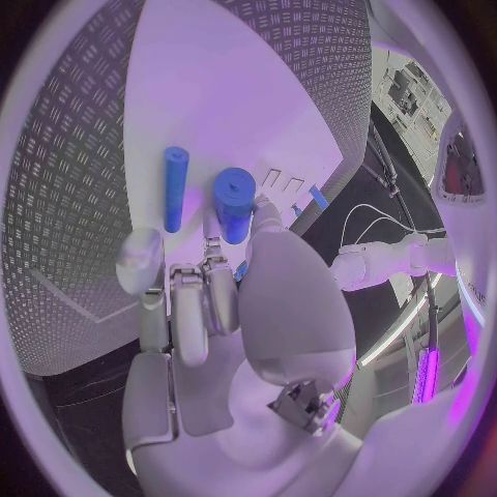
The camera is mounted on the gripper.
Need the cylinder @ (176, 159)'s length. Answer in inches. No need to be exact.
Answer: 2 inches
